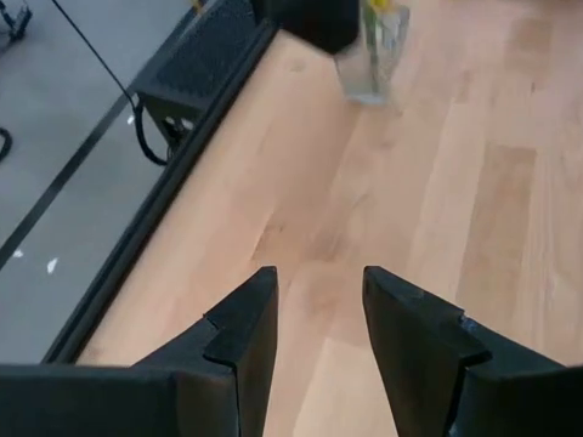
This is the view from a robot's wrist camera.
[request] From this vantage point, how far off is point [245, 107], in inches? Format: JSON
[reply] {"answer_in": 19.6}
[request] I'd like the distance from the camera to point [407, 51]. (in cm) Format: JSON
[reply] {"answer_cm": 51.1}
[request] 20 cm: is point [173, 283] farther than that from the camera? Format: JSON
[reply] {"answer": true}
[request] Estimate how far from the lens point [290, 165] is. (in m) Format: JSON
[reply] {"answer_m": 0.442}
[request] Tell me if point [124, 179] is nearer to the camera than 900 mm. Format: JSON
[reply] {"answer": false}
